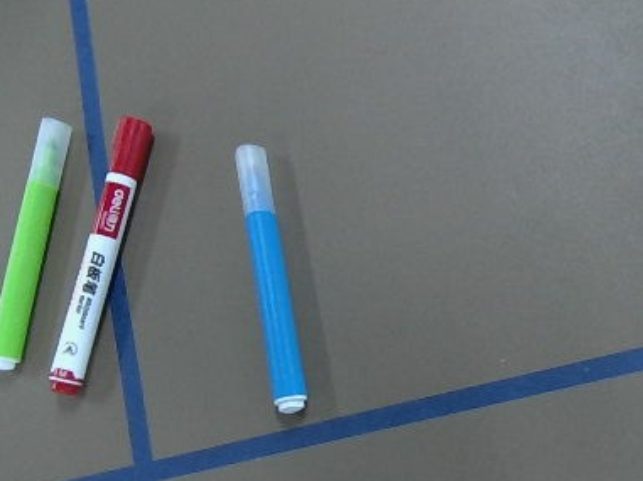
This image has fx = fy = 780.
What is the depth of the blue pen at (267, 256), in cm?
38.7
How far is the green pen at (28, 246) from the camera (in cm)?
40.8
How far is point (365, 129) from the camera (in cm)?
38.6
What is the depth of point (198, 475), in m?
0.370
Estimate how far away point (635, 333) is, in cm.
34.2
